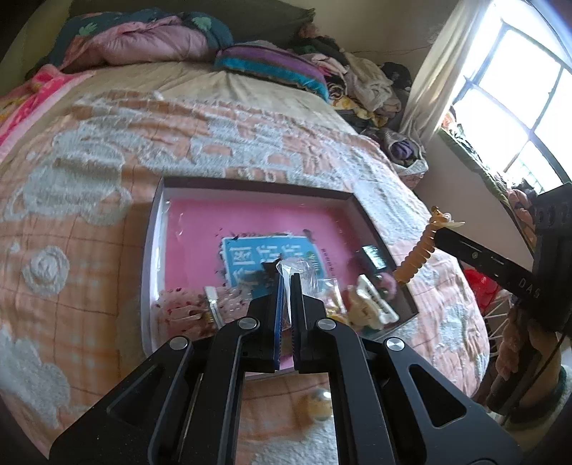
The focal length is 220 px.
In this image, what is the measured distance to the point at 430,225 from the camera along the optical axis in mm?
156

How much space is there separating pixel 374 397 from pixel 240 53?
1.142 meters

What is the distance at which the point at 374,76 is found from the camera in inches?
51.91

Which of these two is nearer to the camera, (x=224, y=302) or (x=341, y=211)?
(x=224, y=302)

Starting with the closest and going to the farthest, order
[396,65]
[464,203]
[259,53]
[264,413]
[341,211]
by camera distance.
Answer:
[264,413] → [341,211] → [259,53] → [464,203] → [396,65]

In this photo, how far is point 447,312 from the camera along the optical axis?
31.5 cm

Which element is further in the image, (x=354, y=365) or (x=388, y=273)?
(x=388, y=273)

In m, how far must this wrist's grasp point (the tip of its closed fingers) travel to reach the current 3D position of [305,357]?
0.067

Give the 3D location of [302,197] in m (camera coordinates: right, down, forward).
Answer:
(0.026, -0.047, 0.333)

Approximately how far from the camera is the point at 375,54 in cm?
150.3

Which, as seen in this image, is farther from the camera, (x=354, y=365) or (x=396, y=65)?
(x=396, y=65)

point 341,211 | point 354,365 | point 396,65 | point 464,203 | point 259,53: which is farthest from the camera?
point 396,65

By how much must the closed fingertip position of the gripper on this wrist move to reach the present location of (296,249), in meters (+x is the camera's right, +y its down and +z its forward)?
(0.014, -0.009, 0.148)

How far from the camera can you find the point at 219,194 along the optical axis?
281 millimetres

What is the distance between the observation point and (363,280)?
0.252 meters

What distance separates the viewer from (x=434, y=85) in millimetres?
1176

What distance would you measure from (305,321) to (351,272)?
227 mm

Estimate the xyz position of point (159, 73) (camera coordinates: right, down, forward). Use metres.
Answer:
(-0.494, -0.606, 0.600)

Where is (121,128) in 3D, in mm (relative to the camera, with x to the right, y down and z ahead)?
(-317, -191, 303)

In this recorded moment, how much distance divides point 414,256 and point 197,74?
0.939 meters

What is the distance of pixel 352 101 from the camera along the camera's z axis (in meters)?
1.399

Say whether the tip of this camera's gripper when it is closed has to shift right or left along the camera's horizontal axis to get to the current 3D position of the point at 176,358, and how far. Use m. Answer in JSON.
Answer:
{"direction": "left", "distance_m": 0.035}

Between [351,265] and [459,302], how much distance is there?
30.9cm

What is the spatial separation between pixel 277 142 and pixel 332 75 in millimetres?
1221

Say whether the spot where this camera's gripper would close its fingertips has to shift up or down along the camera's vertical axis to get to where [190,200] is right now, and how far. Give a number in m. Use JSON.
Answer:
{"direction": "up", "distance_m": 0.071}

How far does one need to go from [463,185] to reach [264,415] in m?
1.816

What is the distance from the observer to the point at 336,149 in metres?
0.576
